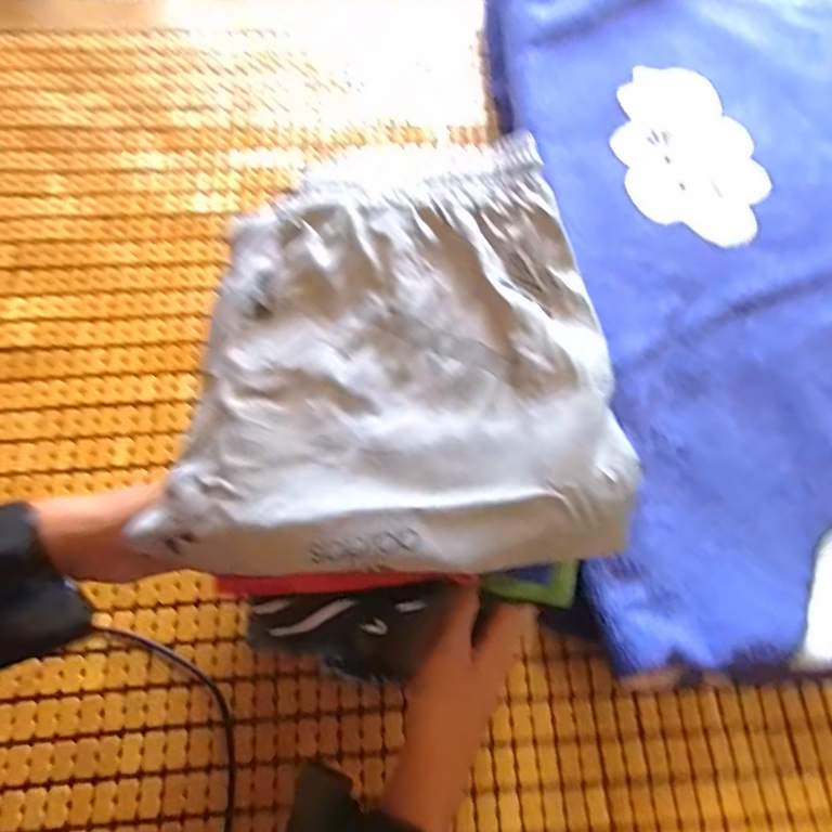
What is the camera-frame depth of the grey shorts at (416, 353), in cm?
34.4
